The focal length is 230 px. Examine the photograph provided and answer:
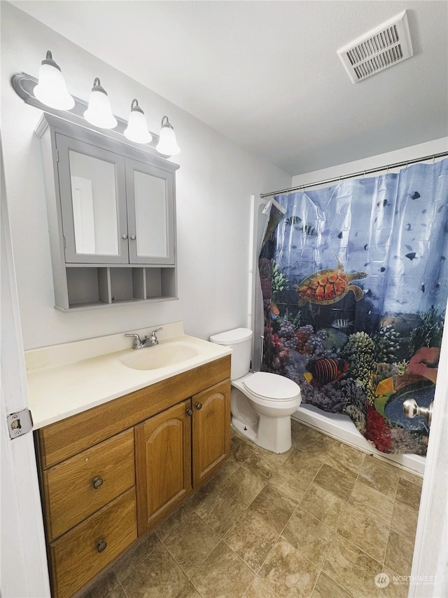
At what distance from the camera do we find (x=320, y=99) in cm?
144

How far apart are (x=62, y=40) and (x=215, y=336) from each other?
5.95 feet

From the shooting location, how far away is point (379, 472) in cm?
155

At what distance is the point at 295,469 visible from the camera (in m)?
1.56

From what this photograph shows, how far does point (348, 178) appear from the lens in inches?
73.1

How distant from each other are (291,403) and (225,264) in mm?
1161

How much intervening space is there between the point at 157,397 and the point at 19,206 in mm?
1028

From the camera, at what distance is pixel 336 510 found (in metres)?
1.30

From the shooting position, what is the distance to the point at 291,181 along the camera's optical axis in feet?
8.50

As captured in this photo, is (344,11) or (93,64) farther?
(93,64)

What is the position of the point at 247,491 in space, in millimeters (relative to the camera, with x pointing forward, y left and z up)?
(1397, -140, -1150)

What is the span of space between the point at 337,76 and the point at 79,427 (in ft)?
6.73

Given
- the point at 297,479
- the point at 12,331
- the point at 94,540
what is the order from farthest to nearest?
the point at 297,479 → the point at 94,540 → the point at 12,331

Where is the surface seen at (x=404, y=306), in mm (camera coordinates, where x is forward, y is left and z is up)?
(1481, -1146, -44)

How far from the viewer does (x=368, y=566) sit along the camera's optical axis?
41.2 inches

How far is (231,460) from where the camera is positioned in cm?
163

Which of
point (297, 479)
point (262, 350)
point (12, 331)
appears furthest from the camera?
point (262, 350)

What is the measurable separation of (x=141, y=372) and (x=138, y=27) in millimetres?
1533

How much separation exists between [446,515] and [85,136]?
1.61 m

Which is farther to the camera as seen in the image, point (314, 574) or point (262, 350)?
point (262, 350)

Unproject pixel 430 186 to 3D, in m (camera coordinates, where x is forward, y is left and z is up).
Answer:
(1.39, -1.23, 0.67)

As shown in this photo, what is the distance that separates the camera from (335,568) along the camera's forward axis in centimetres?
104

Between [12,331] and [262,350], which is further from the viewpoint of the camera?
[262,350]
